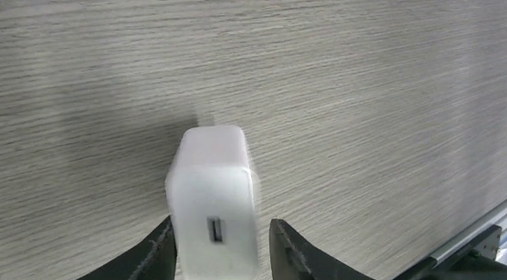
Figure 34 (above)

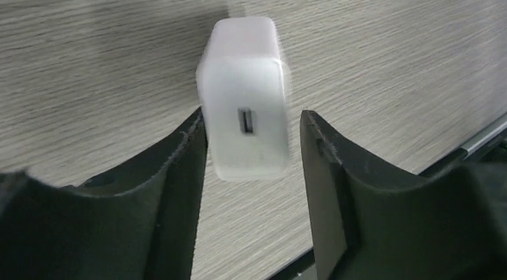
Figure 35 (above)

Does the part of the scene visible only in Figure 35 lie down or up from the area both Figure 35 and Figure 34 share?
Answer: down
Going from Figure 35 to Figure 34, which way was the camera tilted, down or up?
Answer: up
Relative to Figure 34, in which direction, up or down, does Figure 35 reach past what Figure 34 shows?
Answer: down
